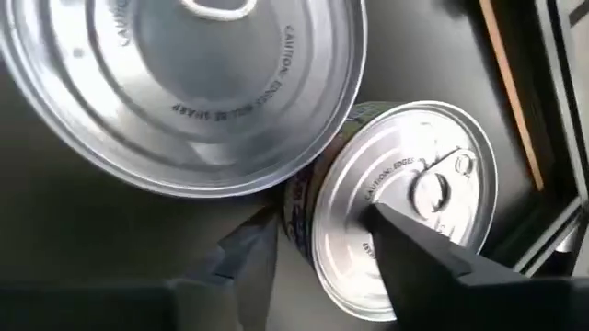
Q: Can you measure the point at (52, 39) to the point at (339, 29) (cm)? Leave out the unit.
A: 7.7
Q: Can you measure the point at (189, 153) to the point at (307, 128) (cm)? Leave out the unit.
A: 3.6
Q: Can you measure the point at (364, 19) to the point at (361, 137) (cm)? Leave out the unit.
A: 3.8
Q: Tell me how far into the scene the point at (52, 39) sits, measured from the camera. I need it in cm. Leave out the unit.
A: 7.3
Q: Find the distance between the point at (557, 165) and the camera. I need it in cm. Leave out the unit.
A: 19.2
Q: Need depth of the point at (189, 153) from the camera. I need it in cm. Leave out the unit.
A: 8.5
